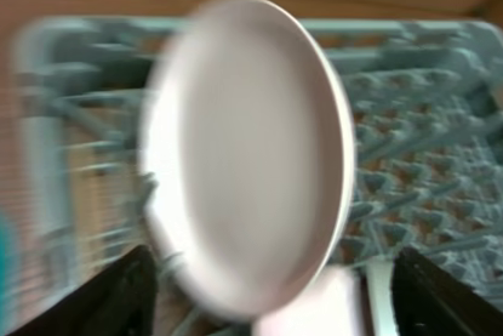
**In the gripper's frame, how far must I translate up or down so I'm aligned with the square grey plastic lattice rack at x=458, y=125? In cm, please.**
12.3 down

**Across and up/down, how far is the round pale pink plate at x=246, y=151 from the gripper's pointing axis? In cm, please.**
1.7 left, 4.8 down

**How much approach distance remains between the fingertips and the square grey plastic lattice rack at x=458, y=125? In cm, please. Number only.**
35.0

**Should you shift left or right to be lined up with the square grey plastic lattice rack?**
right

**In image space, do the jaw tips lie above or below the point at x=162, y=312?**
above

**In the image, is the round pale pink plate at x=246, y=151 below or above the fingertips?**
above

